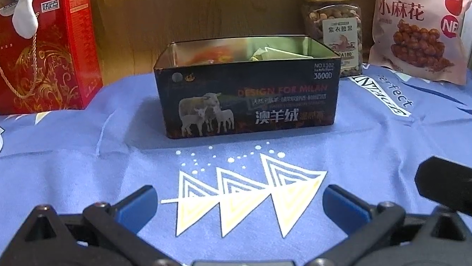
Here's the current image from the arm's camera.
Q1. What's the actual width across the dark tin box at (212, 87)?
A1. I'd estimate 19.6 cm.

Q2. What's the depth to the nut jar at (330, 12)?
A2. Approximately 38.7 cm.

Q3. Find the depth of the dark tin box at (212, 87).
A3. It's about 26.6 cm away.

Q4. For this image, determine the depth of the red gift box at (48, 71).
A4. Its depth is about 32.2 cm.

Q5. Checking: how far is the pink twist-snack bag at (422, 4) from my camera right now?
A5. It's 36.0 cm away.

